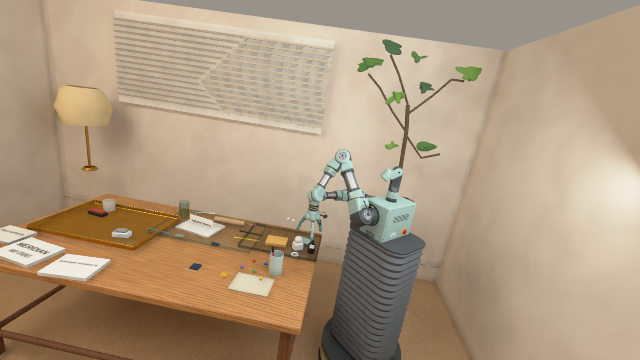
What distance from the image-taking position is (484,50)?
2497 millimetres

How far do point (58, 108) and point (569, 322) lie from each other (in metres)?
4.042

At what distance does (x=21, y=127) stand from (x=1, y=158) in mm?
357

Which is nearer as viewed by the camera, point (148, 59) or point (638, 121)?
point (638, 121)

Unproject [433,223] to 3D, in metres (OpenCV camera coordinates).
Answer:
(1.233, 0.472, 2.980)

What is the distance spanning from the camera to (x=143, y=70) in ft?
9.199

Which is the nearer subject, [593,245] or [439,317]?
[593,245]

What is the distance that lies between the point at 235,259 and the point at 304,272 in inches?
17.55

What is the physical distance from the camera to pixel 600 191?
53.91 inches

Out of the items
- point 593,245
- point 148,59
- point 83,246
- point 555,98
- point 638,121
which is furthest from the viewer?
point 148,59

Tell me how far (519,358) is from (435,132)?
1887 millimetres

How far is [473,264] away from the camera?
241.3cm

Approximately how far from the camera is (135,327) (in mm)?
2008

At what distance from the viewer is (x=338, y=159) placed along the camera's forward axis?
1601mm

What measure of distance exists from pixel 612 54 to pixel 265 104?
2479 mm

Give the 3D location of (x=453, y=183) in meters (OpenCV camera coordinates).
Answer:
(1.383, 0.036, 2.843)

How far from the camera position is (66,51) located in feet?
9.603

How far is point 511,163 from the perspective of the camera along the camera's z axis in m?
2.125

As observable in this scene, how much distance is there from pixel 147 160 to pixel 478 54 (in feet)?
11.865

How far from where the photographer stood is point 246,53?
2669 mm

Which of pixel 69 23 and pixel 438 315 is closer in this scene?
pixel 438 315

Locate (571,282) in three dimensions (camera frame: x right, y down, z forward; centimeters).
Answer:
(132.0, 53.8, 144.1)

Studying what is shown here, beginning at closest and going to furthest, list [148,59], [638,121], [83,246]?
[638,121], [83,246], [148,59]
